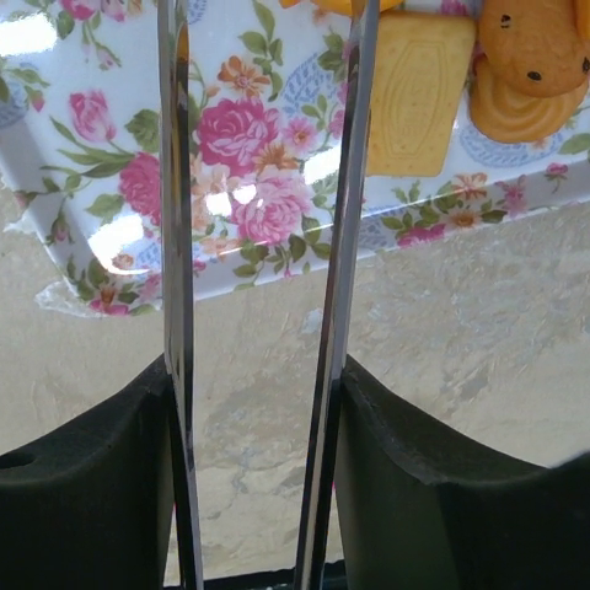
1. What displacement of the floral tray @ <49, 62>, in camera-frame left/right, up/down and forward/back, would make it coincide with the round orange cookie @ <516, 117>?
Right by 16 centimetres / down by 2 centimetres / forward by 0 centimetres.
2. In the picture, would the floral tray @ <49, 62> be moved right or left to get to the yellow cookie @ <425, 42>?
Right.
